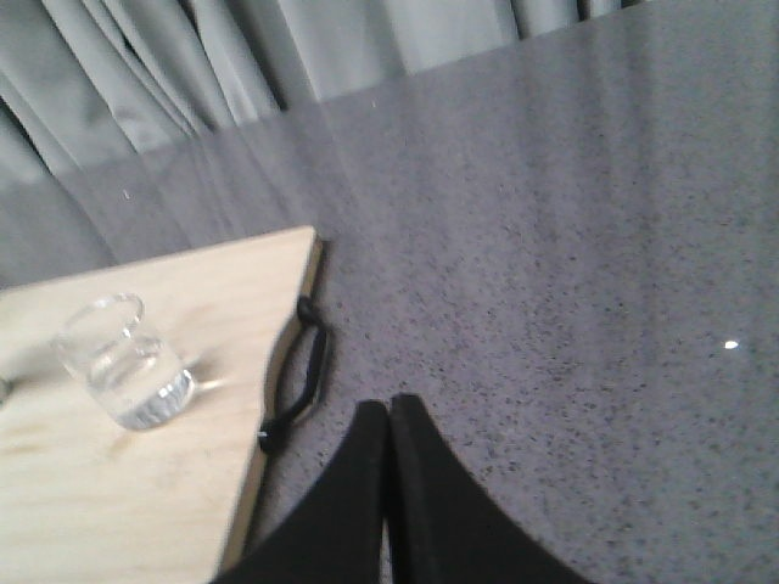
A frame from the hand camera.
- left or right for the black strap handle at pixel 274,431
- Left
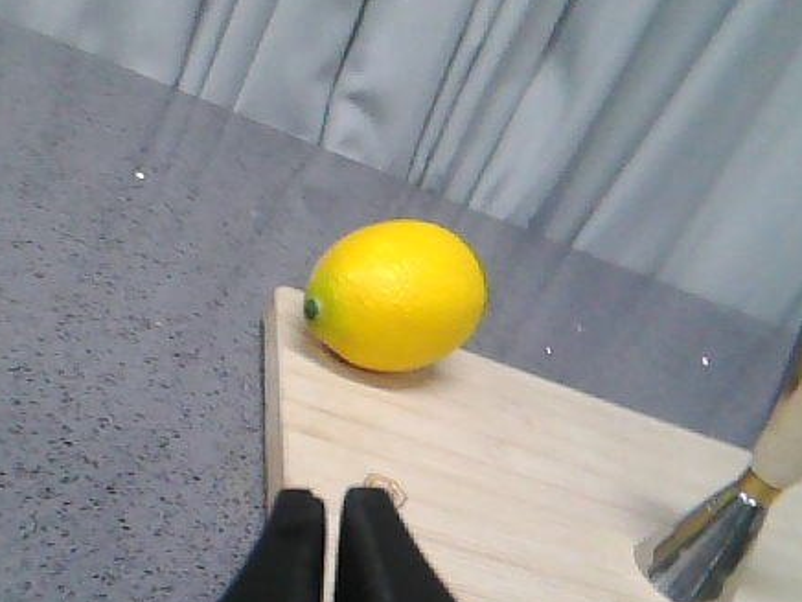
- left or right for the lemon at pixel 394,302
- Right
